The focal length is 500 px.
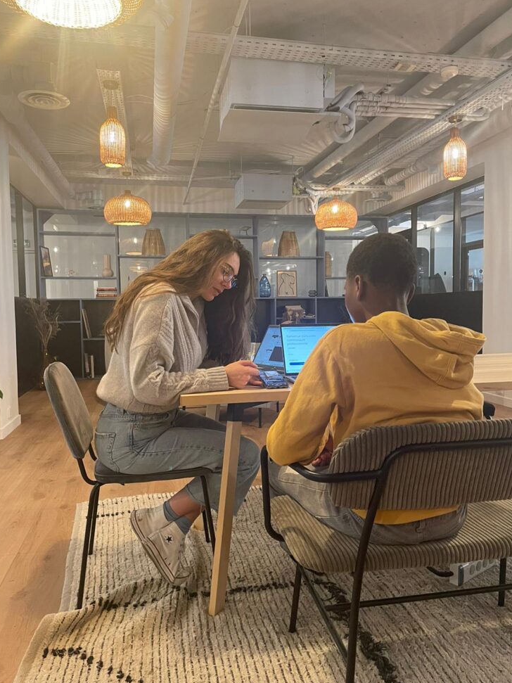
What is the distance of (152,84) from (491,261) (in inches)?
150

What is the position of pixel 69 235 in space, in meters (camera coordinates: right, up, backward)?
(-2.86, 1.62, -7.70)

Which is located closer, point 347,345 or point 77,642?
point 347,345

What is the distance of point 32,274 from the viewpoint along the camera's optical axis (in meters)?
7.09

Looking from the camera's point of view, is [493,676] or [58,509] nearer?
[493,676]

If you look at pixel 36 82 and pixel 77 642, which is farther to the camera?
pixel 36 82

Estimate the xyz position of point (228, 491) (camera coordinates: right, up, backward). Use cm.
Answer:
(-8, -46, -154)

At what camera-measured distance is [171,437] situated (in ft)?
5.36

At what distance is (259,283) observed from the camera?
8.01 meters

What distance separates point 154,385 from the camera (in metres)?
1.52

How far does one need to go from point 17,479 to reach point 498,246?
4.84 m

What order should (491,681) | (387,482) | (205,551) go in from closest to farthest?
(387,482) → (491,681) → (205,551)

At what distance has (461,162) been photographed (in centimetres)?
392

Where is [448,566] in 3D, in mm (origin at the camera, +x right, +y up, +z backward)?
(656, -767, -1697)

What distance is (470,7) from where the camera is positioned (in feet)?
11.0

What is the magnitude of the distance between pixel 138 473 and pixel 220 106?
3.43 metres

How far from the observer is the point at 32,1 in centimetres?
178

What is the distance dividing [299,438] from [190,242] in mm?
902

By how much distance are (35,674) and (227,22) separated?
3912 mm

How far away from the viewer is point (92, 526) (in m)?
1.76

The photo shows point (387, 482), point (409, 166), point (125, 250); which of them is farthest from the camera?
point (125, 250)

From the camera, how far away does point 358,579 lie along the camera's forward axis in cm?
107

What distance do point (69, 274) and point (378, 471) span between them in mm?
7546
